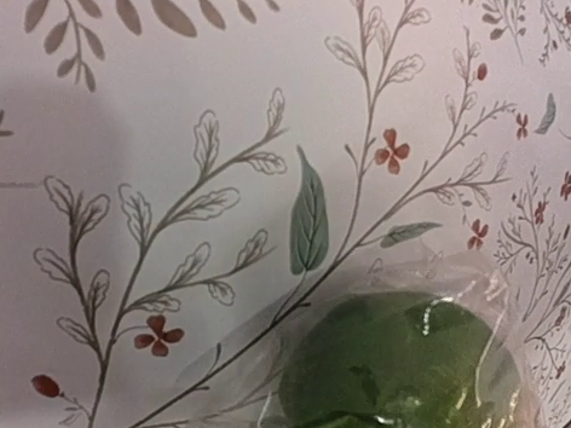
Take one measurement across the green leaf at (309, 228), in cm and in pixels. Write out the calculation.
Physical size ≈ 3.1 cm
Endpoints: (309, 162), (309, 271)
Size in the image = 271 − 162 = 109 px
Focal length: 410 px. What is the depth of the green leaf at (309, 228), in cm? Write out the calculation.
Depth = focal length × physical size / size in the image = 410 × 3.1 / 109 = 11.7 cm
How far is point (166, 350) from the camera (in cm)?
10.7
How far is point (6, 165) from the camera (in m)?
0.078
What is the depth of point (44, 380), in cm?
9.5
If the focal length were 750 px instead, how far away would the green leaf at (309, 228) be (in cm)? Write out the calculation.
Depth = focal length × physical size / size in the image = 750 × 3.1 / 109 = 21.3 cm
